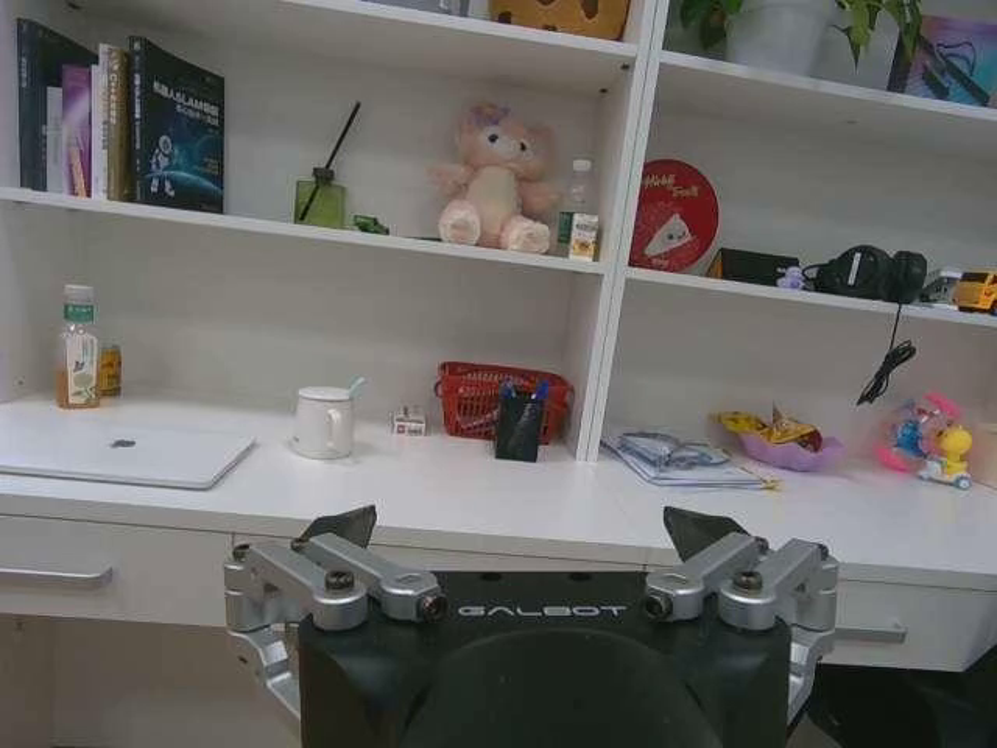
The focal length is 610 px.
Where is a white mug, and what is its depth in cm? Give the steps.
Position in the image: (324, 423)
Opposite edges: (318, 458), (330, 387)
Size in pixels = sqrt((330 - 318)**2 + (458 - 387)**2) = 72 px
True size ~ 10.8 cm
Distance from the camera = focal length * true size / size in pixels = 610 * 10.8 / 72 = 91.5 cm
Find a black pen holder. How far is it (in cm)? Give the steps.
Position in the image: (517, 426)
Opposite edges: (498, 420), (541, 425)
Size in pixels = sqrt((541 - 498)**2 + (425 - 420)**2) = 43 px
True size ~ 7.3 cm
Distance from the camera = focal length * true size / size in pixels = 610 * 7.3 / 43 = 103.6 cm
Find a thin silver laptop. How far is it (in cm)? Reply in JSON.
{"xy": [126, 455], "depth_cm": 79.3}
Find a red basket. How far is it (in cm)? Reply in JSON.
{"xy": [469, 402], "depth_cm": 111.1}
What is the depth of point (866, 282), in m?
1.096
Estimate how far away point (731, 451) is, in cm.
129.0
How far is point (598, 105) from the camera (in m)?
1.186
